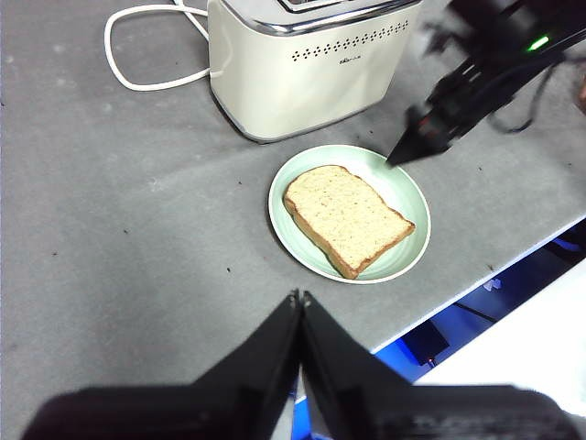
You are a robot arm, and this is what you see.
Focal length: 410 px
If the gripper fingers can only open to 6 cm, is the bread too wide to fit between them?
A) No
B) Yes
B
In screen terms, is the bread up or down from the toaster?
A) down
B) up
A
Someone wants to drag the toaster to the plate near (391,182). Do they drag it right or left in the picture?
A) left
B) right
B
